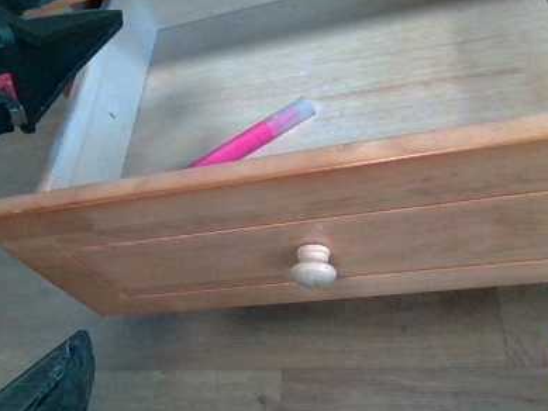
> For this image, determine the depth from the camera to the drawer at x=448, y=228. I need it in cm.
roughly 28.8 cm
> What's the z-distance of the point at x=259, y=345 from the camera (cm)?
roughly 66.6 cm
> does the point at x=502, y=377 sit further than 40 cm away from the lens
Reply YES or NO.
YES
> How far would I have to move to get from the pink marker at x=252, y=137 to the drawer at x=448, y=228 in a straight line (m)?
roughly 0.176 m
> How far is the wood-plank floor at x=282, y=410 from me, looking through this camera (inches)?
roughly 24.2 in
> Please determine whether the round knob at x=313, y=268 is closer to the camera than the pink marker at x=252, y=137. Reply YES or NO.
YES
